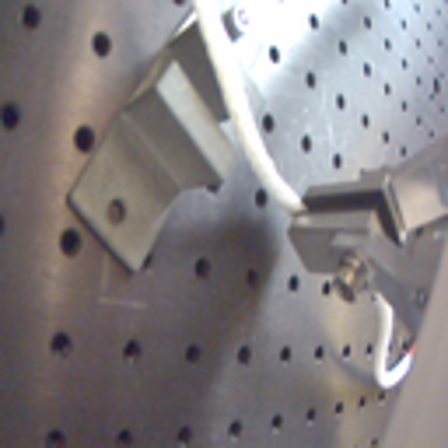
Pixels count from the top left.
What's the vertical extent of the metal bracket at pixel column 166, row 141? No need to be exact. It stands 1 inch high.
